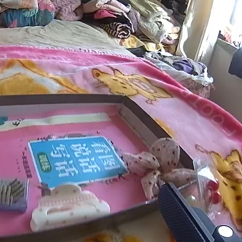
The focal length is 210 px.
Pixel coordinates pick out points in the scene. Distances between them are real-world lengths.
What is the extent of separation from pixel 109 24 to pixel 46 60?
1145 millimetres

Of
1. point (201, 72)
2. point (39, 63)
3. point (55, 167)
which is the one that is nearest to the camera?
point (55, 167)

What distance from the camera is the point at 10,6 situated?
89.5 cm

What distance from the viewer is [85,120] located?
0.368 meters

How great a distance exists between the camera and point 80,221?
162mm

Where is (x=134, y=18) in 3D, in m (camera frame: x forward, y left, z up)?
(1.636, -0.148, 0.835)

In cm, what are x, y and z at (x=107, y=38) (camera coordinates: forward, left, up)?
(115.9, 6.1, 46.7)

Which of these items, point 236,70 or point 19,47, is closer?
point 19,47

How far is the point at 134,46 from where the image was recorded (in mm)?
1671

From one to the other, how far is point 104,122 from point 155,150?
11.4cm

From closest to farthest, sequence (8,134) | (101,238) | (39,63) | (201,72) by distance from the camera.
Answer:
(101,238), (8,134), (39,63), (201,72)

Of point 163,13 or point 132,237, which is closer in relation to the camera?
point 132,237

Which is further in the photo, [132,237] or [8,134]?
[8,134]

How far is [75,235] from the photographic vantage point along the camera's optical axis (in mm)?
176

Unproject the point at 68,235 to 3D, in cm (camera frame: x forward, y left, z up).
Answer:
(16.8, 4.2, -10.2)

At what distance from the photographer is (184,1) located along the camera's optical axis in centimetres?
190.2

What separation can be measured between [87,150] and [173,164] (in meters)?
0.125

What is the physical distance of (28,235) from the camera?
13.7 centimetres

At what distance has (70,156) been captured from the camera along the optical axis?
0.277 metres

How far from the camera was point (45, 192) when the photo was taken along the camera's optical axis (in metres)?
0.217

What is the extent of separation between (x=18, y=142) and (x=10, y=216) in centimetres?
11.5

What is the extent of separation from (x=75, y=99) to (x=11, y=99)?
0.112 metres

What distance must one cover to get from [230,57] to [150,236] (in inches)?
73.41
